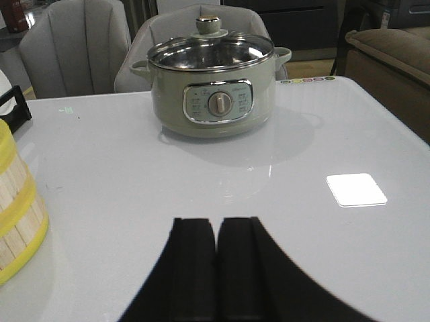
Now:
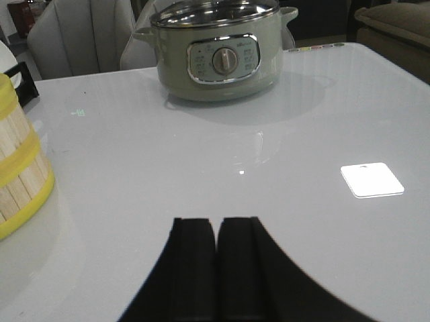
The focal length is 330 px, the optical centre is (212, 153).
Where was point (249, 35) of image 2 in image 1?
[244, 81]
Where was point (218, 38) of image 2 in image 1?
[214, 83]
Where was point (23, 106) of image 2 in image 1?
[16, 133]
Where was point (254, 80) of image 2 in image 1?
[248, 120]
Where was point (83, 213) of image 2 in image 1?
[77, 262]
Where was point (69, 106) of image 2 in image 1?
[63, 134]
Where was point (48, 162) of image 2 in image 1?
[43, 204]
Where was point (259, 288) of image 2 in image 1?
on the gripper
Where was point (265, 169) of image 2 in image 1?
hidden
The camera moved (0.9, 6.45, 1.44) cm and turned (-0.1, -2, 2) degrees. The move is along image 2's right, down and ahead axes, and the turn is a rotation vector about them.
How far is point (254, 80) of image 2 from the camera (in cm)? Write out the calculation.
Same point in image 1: (248, 120)
Lens distortion: small
With the camera's turn undone = (248, 120) rotated by (0.1, 2, -2) degrees = (259, 118)
Parallax in y = 118 - 80 = 38 px
Pixels from centre = 118 - 153 = -35 px
Depth = (focal length * move down - pixels from centre * move ahead) / parallax = (330 * 6.45 - (-35) * 1.44) / 38 = (2128.5 - (-50.4)) / 38 = 2178.9 / 38 = 57.3 cm
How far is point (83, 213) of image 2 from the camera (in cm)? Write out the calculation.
Same point in image 1: (77, 262)
Lens distortion: small
With the camera's turn undone = (77, 262) rotated by (0.1, 2, -2) degrees = (94, 264)
Parallax in y = 264 - 213 = 51 px
Pixels from centre = 264 - 153 = 111 px
Depth = (focal length * move down - pixels from centre * move ahead) / parallax = (330 * 6.45 - 111 * 1.44) / 51 = (2128.5 - 159.84) / 51 = 1968.66 / 51 = 38.6 cm
